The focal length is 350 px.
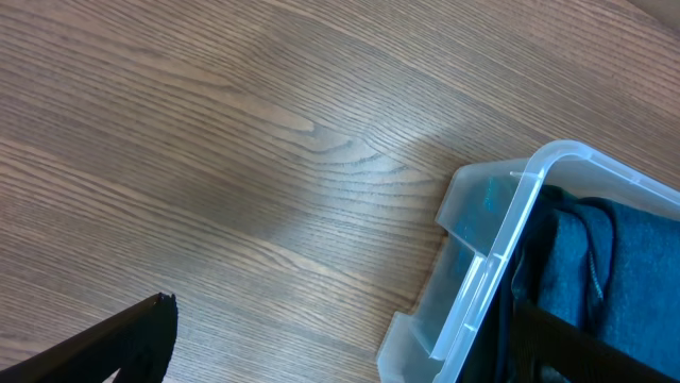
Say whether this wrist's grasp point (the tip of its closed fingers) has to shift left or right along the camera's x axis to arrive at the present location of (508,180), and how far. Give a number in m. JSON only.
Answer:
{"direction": "right", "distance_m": 0.119}

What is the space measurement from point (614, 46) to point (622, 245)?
251mm

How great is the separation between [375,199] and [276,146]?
0.11 metres

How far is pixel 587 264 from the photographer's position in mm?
236

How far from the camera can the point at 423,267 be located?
1.183ft

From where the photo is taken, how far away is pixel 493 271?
22.2cm

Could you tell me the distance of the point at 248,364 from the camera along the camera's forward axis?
34.4 centimetres

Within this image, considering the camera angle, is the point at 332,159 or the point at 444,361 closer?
the point at 444,361

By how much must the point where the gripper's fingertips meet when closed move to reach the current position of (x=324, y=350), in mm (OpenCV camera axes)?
(-18, 129, 260)

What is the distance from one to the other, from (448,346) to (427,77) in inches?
9.49

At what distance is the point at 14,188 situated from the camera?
0.29 meters

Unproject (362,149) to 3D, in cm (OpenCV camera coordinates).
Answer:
(2.0, -4.2, 33.6)

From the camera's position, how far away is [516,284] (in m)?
0.27

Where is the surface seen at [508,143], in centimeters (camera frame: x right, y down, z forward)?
(17.3, -5.2, 35.8)

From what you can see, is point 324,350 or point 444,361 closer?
point 444,361

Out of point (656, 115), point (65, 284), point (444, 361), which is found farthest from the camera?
point (656, 115)

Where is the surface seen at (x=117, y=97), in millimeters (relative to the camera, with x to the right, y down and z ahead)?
(-196, -83, 298)

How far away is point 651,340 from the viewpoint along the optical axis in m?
0.26

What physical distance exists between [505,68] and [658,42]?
182 mm

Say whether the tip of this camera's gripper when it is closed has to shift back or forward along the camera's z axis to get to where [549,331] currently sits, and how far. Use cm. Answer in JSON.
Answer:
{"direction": "back", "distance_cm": 1.9}

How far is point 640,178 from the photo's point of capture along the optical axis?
0.749ft

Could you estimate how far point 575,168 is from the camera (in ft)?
0.78

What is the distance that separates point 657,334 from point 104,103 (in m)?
0.49

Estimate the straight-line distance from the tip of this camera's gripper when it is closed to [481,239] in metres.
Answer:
0.18

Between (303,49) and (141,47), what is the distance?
0.14 meters

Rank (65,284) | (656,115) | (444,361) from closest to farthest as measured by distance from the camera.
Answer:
(444,361)
(65,284)
(656,115)
